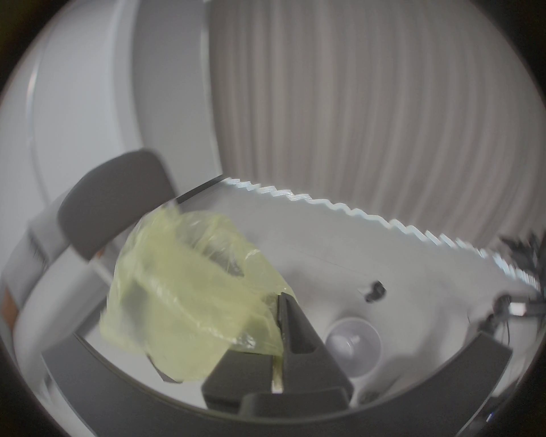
(1) From the camera, how far is the spot at pixel <332, 319>? I need it in m. Reply in plain English.
Solution: I'd say 0.639 metres.
(2) From the camera, how far is the spot at pixel <157, 131>? I need it in m. Reply in plain English.
Solution: I'd say 1.147 metres.
(3) From the camera, how far is the spot at pixel <363, 226>? I need it in m. Reply in plain English.
Solution: I'd say 1.199 metres.
(4) From the camera, how far is the spot at pixel <354, 286>? I need it in m. Reply in plain English.
Solution: I'd say 0.771 metres.
(5) From the camera, how far is the spot at pixel <186, 168>? I need it in m. Reply in plain English.
Solution: I'd say 1.606 metres.
(6) From the camera, how far is the spot at pixel <240, 123>? I need it in m. Reply in plain English.
Solution: I'd say 1.473 metres.
